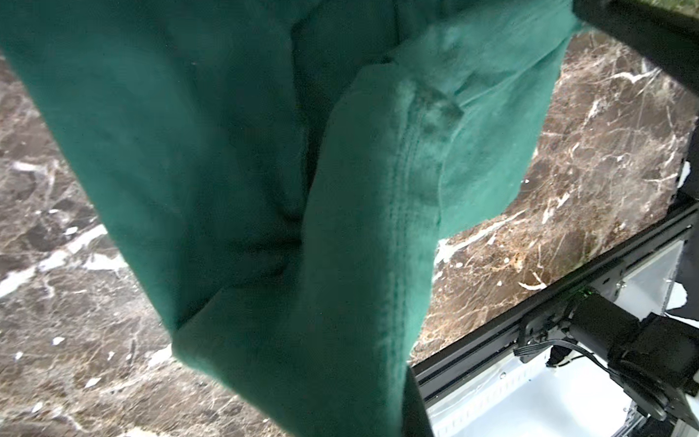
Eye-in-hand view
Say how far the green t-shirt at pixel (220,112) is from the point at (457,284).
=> 25.2 centimetres.
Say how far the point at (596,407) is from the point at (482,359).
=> 45.9 centimetres.
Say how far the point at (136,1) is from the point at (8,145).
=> 8.2 centimetres.
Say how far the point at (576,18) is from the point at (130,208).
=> 23.9 centimetres.
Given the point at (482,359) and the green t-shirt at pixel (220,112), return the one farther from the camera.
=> The point at (482,359).
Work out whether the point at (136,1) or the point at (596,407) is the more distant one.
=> The point at (596,407).
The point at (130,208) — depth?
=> 17.9 centimetres.
